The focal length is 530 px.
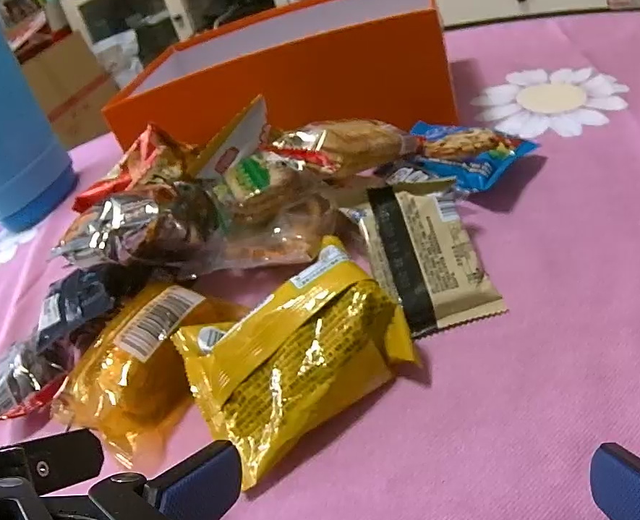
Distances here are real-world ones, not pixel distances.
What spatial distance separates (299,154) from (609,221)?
188 millimetres

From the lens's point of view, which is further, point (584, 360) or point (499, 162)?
point (499, 162)

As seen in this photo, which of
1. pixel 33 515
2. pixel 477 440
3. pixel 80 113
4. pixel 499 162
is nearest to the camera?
pixel 33 515

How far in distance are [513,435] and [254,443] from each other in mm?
116

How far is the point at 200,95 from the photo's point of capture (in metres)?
0.42

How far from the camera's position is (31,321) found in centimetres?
42.1

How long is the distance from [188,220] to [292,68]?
0.505ft

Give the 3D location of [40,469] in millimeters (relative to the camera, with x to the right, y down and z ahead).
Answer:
(-95, 64, 151)

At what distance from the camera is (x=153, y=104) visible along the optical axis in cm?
42.8

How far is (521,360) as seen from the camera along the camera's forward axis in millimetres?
237

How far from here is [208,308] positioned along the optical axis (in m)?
0.30

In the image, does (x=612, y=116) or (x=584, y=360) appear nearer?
(x=584, y=360)

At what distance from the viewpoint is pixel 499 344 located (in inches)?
9.78

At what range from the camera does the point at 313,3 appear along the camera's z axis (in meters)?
0.52

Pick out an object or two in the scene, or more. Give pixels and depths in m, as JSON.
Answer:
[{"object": "open orange box", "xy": [293, 62], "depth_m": 0.392}, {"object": "yellow packet", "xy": [293, 357], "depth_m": 0.242}]

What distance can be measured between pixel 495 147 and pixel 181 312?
8.86 inches

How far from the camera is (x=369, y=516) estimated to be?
0.20 m

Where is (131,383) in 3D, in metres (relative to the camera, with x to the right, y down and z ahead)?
(-0.103, 0.063, 0.273)
